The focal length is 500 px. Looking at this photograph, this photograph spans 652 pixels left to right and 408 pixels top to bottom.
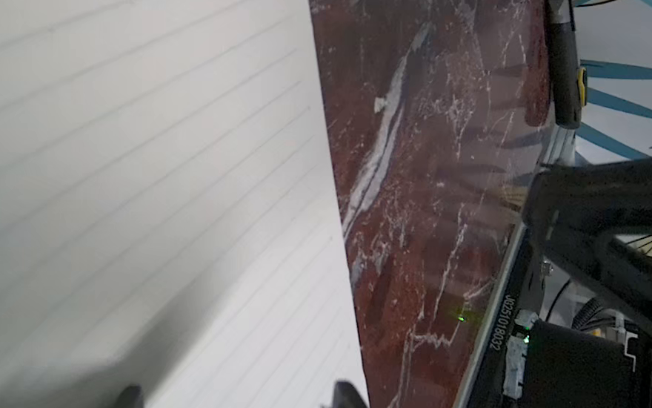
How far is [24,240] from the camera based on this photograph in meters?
0.08

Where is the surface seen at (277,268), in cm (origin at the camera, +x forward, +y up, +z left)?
(14.1, -1.6, 1.4)

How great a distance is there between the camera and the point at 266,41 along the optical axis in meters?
0.12

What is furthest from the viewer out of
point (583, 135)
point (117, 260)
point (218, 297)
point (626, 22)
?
point (583, 135)

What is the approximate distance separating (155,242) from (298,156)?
0.05 meters

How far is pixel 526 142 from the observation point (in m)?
0.41

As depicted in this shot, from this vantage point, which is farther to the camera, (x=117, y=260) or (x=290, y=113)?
(x=290, y=113)

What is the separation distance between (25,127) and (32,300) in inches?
1.09

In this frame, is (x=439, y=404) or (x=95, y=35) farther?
(x=439, y=404)

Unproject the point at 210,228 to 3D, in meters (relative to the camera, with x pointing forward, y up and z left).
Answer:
(0.115, -0.005, 0.027)

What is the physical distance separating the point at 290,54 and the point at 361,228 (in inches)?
2.89

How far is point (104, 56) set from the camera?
0.08 meters

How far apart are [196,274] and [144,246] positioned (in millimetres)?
18

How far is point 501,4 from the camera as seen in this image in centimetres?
31.1

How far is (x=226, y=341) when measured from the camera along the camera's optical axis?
0.13 m

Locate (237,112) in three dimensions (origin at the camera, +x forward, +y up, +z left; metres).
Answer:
(0.116, 0.021, 0.022)

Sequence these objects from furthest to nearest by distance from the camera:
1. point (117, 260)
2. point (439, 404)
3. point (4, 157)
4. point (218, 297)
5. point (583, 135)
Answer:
point (583, 135) → point (439, 404) → point (218, 297) → point (117, 260) → point (4, 157)

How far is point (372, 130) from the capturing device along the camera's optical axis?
18.2 cm

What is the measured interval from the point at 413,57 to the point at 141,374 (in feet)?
0.50

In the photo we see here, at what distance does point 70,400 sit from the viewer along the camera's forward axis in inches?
3.56

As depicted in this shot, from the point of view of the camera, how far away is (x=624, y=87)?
566mm

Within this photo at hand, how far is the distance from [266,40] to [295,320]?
7.6cm

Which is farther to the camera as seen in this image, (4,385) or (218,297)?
(218,297)
